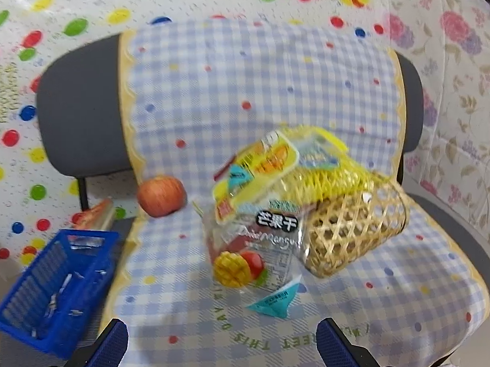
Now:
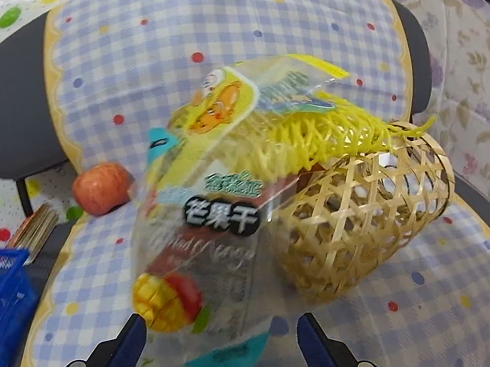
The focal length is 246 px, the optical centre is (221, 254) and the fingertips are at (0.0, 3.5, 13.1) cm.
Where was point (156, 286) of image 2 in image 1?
[233, 259]
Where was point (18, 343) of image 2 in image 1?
[96, 305]
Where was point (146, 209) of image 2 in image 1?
[216, 214]
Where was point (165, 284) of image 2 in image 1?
[239, 258]
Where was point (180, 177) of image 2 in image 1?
[252, 198]
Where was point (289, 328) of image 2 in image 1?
[306, 290]
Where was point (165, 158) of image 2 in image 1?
[239, 185]
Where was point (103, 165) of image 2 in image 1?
[165, 177]
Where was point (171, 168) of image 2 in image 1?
[243, 191]
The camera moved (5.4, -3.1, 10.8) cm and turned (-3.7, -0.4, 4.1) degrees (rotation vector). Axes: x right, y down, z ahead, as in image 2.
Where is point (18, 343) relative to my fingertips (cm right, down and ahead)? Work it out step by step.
In image 1: (96, 305)
Lens distortion: too large to triangulate
Depth by eye ~ 16.9 cm
Right of the camera ~ -20.1 cm
Down from the camera ~ 8.8 cm
Offset = (right, down, depth) - fingertips = (-20.1, 8.8, 16.9) - (0.0, 3.5, 13.1) = (-20.1, 5.3, 3.8) cm
Between the fingers? no
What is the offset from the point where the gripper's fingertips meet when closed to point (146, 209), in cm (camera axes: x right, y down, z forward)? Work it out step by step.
In image 1: (216, 214)
Lens distortion: too large to triangulate
Depth by eye ~ 15.1 cm
Right of the camera ~ -4.8 cm
Down from the camera ~ -2.9 cm
Offset = (right, down, depth) - fingertips = (-4.8, -2.9, 15.1) - (0.0, 3.5, 13.1) = (-4.8, -6.4, 2.0) cm
Between the fingers? no
